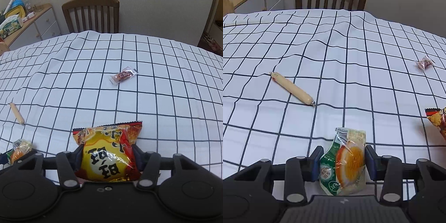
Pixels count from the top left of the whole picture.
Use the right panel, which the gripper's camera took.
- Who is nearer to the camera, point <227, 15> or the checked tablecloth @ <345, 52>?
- the checked tablecloth @ <345, 52>
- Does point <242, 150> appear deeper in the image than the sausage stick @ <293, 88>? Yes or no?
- no
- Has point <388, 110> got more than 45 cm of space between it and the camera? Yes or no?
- no
